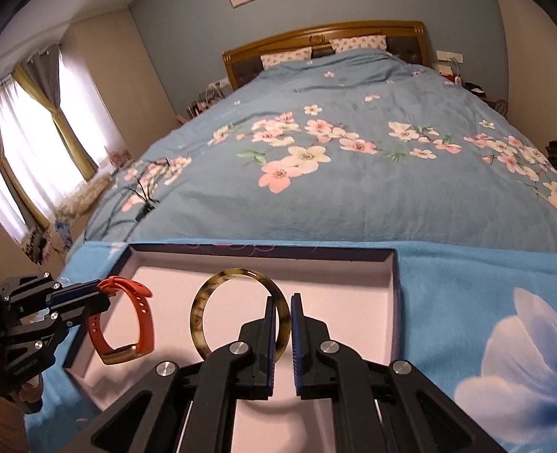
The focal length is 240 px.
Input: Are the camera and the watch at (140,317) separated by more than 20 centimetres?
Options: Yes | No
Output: No
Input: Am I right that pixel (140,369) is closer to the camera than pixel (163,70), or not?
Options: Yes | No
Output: Yes
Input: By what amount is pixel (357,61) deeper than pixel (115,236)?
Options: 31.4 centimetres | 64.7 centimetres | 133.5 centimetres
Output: 64.7 centimetres
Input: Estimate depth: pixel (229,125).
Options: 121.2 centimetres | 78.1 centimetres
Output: 78.1 centimetres
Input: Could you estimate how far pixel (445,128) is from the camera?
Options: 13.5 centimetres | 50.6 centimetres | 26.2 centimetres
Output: 50.6 centimetres
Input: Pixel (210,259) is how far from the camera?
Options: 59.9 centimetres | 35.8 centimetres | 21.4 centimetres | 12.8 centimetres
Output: 21.4 centimetres
